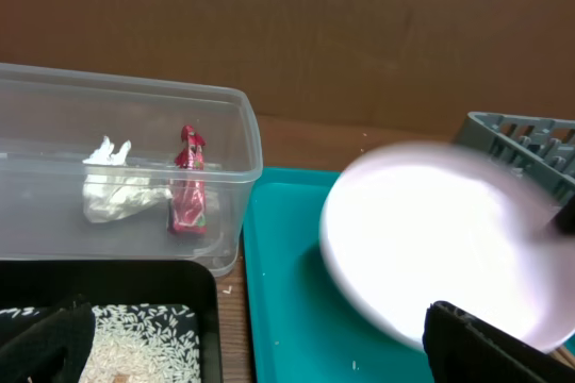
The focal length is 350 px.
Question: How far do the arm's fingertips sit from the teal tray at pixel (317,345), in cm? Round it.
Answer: 19

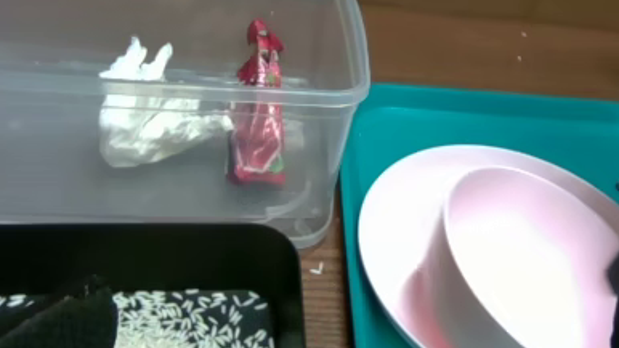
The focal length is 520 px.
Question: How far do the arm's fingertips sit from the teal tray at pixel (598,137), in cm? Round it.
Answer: 41

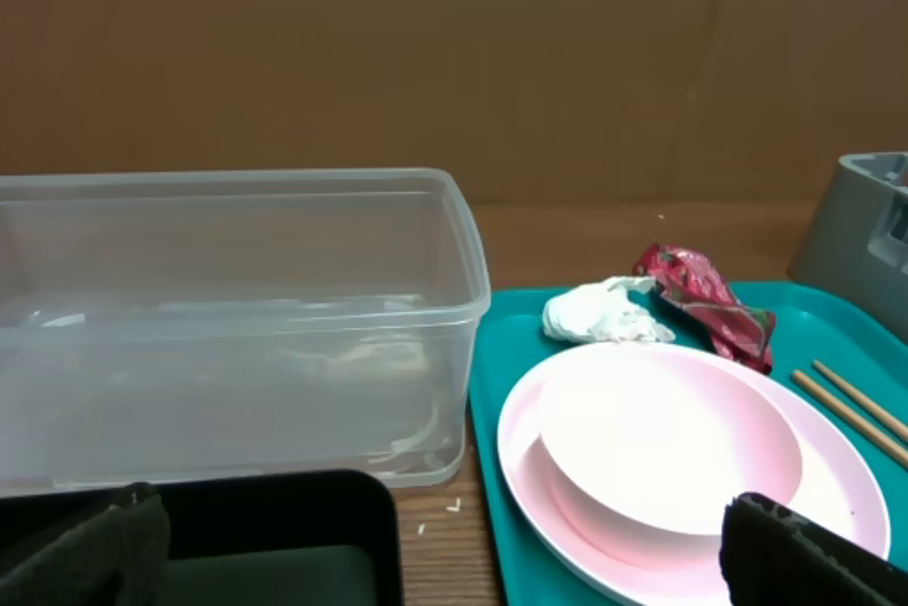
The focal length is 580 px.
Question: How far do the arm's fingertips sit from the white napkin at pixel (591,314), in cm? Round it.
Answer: 31

